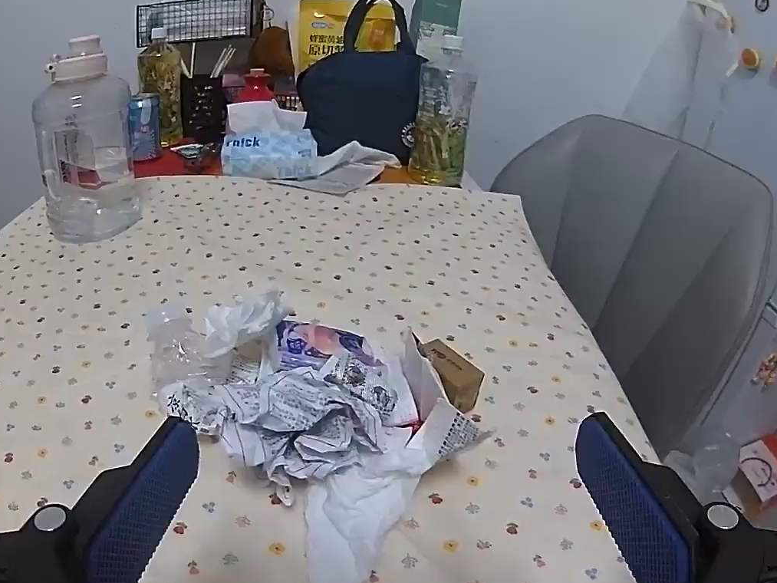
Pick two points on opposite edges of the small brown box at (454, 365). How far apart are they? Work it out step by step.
Real span ≈ 4.8 cm
Endpoints: (441, 341), (475, 403)
Span in the image = √((475 - 441)² + (403 - 341)²) = 71 px
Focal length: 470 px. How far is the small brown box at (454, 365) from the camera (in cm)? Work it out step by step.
Distance = focal length · real span / span in the image = 470 · 4.8 / 71 = 31.8 cm
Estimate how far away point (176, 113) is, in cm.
79.6
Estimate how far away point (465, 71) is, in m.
0.63
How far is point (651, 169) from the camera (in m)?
0.63
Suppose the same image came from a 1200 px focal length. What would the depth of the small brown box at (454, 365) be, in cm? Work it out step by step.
Distance = focal length · real span / span in the image = 1200 · 4.8 / 71 = 81.1 cm
